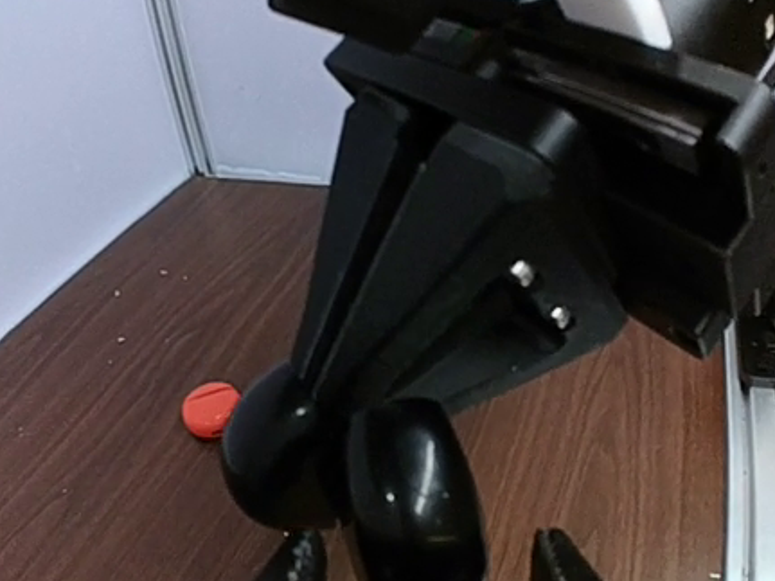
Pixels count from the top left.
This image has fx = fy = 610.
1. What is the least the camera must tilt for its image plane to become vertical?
37°
